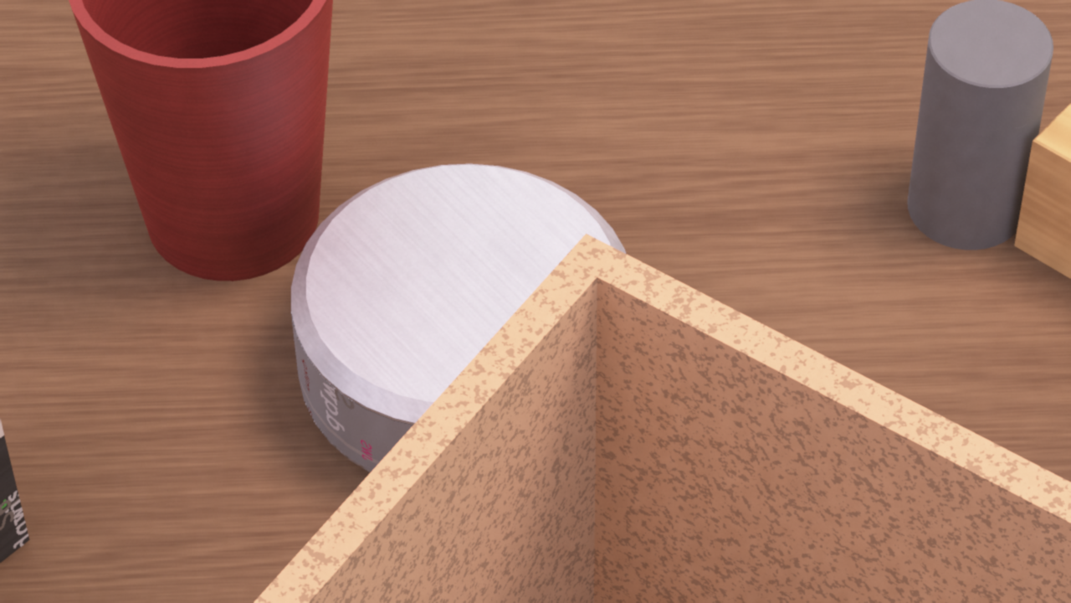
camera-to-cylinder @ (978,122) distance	74.7 cm.
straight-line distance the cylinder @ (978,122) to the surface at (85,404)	23.6 cm.
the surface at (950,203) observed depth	77.2 cm.
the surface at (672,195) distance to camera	79.8 cm.
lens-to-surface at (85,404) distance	75.4 cm.
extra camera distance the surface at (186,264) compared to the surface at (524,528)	26.2 cm.
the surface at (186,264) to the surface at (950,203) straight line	19.9 cm.
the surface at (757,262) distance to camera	78.2 cm.
